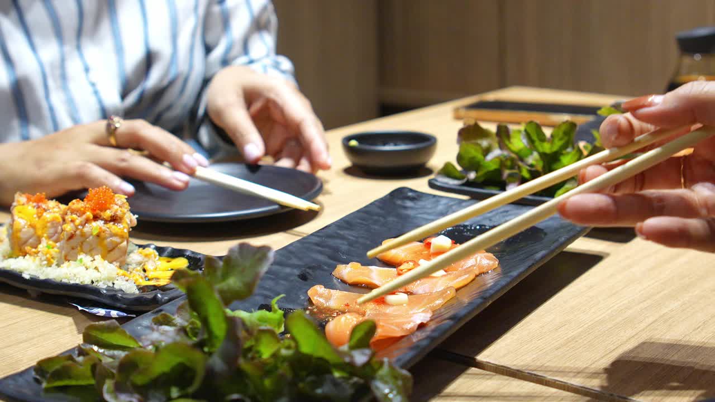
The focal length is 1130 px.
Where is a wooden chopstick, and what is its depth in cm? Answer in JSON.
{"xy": [524, 190], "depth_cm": 63.6}
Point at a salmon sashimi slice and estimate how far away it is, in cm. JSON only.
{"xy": [391, 274], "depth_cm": 74.9}
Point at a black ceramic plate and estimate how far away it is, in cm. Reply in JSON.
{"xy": [222, 197], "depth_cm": 93.5}
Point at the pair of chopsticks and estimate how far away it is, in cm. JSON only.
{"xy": [252, 188], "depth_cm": 85.7}
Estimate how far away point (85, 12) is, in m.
1.112
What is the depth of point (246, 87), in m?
1.118
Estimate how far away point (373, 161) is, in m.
1.031
